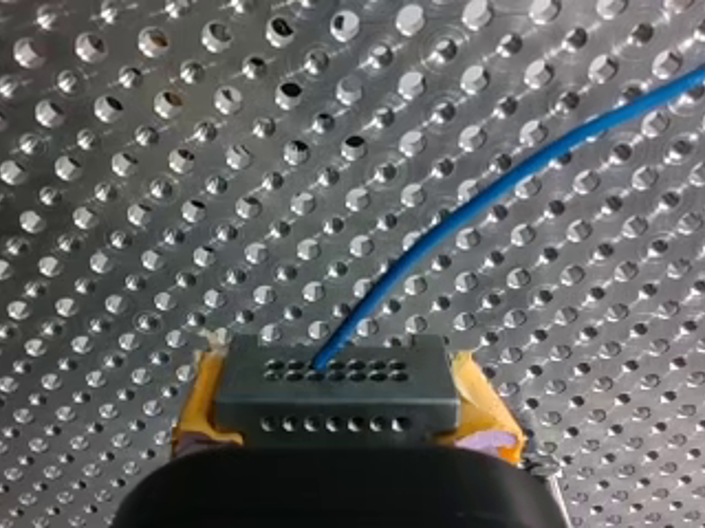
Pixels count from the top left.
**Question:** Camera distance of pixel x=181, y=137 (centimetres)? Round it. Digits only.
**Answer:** 23

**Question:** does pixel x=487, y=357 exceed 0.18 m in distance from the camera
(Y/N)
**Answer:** Y

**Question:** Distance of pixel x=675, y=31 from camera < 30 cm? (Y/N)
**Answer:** Y

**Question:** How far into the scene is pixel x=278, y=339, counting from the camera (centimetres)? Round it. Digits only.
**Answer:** 28

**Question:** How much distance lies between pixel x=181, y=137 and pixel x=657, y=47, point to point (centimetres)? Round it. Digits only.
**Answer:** 16

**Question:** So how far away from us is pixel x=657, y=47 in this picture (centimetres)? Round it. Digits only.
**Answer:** 21

